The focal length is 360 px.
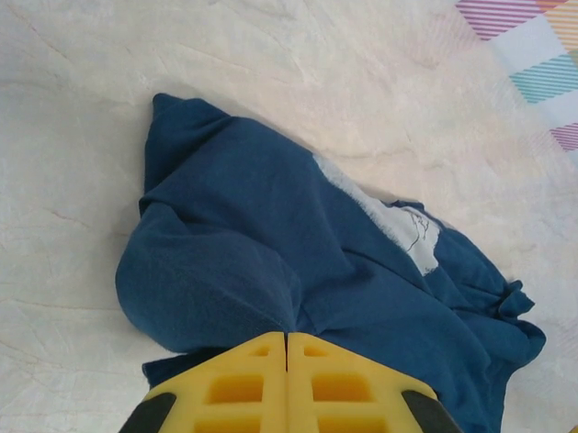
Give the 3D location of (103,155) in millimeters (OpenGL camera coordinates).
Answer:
(-121, 40, -233)

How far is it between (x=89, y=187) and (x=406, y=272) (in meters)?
0.27

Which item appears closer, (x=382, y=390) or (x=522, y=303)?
(x=382, y=390)

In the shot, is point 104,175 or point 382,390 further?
point 104,175

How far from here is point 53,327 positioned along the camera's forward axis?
0.21m

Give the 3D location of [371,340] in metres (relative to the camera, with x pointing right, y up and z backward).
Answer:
(0.072, -0.108, -0.312)

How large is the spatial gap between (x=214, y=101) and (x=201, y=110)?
27 mm

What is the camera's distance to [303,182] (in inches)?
10.91

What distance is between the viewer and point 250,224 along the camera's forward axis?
0.25m

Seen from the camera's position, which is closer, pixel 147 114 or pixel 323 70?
pixel 147 114

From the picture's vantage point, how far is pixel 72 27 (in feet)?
0.75

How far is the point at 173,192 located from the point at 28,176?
0.08 meters

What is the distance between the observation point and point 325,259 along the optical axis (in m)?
0.29

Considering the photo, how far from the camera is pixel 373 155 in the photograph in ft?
1.27

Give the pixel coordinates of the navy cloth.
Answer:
[271,271]

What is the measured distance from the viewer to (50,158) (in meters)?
0.22

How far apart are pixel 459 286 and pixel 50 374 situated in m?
0.39

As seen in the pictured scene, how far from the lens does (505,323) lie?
45.1 cm
